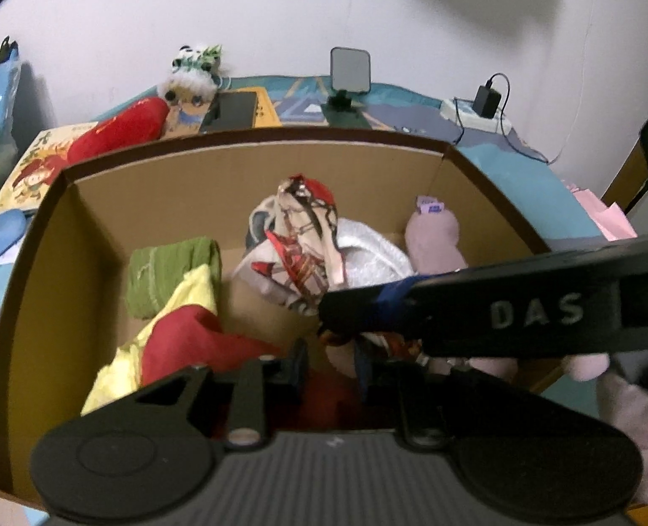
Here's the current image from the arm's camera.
Prompt: What's the depth of point <230, 245> in this frame (mm)? Reply in plain English.
Response: Along the camera's viewing axis, point <230, 245> is 264 mm out.

Prompt: Measure point <547, 221> to point <182, 38>, straight line. Measure in mm. Reply in plain English.
Response: The real-world distance between point <547, 221> and point <182, 38> is approximately 685 mm.

Prompt: Which is farther out, point <176, 413> or point <467, 121>? Reply in plain English.
Response: Comparing point <176, 413> with point <467, 121>, the object at greater depth is point <467, 121>.

Prompt: Range to point <496, 502> (mm)? Reply in plain English.
Response: The camera is separated from point <496, 502> by 36 mm.

Prompt: I'd like the distance from the camera to point <371, 16>. Measure in mm. Reply in plain English.
Response: The distance from the camera to point <371, 16> comes out to 447 mm.

